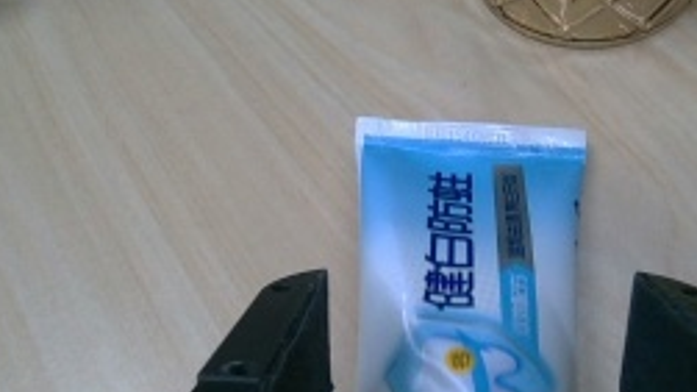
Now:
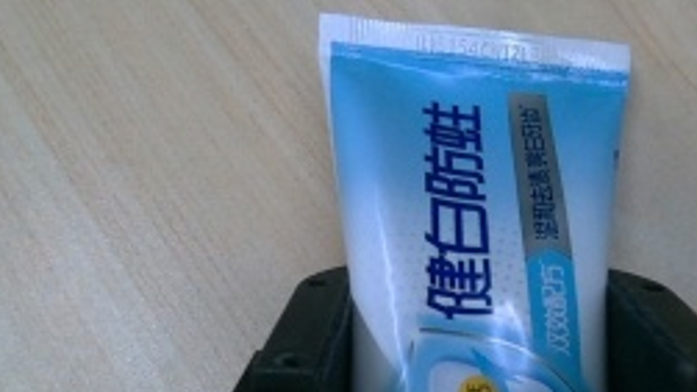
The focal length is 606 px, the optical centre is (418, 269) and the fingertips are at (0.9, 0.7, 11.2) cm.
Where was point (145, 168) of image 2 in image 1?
[221, 228]
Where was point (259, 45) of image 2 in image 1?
[308, 142]
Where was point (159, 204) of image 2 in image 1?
[229, 253]
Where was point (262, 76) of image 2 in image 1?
[308, 163]
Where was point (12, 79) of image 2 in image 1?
[133, 173]
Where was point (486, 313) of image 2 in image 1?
[468, 306]
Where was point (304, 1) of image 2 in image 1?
[341, 111]
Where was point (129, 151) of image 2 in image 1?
[210, 217]
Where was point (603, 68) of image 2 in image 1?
[566, 145]
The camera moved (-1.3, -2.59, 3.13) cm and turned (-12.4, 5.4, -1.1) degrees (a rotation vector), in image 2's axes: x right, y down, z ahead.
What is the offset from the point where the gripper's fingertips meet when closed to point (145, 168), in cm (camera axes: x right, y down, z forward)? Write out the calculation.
In image 1: (221, 228)
Lens distortion: small
Corrected for the turn = (221, 228) rotated by (12.4, -5.4, 1.1) degrees = (148, 83)
Parallax in y = 83 − 168 = -85 px
Pixels from centre = 83 − 269 = -186 px
Depth = (focal length × move down − pixels from centre × move ahead) ÷ parallax = (606 × (-2.59) − (-186) × 3.13) ÷ (-85) = (-1569.54 − (-582.18)) ÷ (-85) = -987.36 ÷ (-85) = 11.6 cm
Right of the camera = (x − centre x) × depth ÷ focal length = (145 − 418) × 11.6 ÷ 606 = -5.2 cm
Down from the camera = (y − centre y) × depth ÷ focal length = (168 − 269) × 11.6 ÷ 606 = -1.9 cm
Offset = (right, down, depth) − fingertips = (-5.2, -1.9, 11.6) − (0.9, 0.7, 11.2) = (-6.1, -2.6, 0.4) cm
Between the fingers? no
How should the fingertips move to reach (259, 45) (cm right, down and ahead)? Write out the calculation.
In image 1: (308, 142)
Lens distortion: small
Corrected for the turn = (308, 142) rotated by (12.4, -5.4, 1.1) degrees = (241, -12)
Parallax in y = -12 − 45 = -57 px
Pixels from centre = -12 − 269 = -281 px
Depth = (focal length × move down − pixels from centre × move ahead) ÷ parallax = (606 × (-2.59) − (-281) × 3.13) ÷ (-57) = (-1569.54 − (-879.53)) ÷ (-57) = -690.01 ÷ (-57) = 12.1 cm
Right of the camera = (x − centre x) × depth ÷ focal length = (259 − 418) × 12.1 ÷ 606 = -3.2 cm
Down from the camera = (y − centre y) × depth ÷ focal length = (45 − 269) × 12.1 ÷ 606 = -4.5 cm
Offset = (right, down, depth) − fingertips = (-3.2, -4.5, 12.1) − (0.9, 0.7, 11.2) = (-4.1, -5.2, 0.9) cm
Between the fingers? no
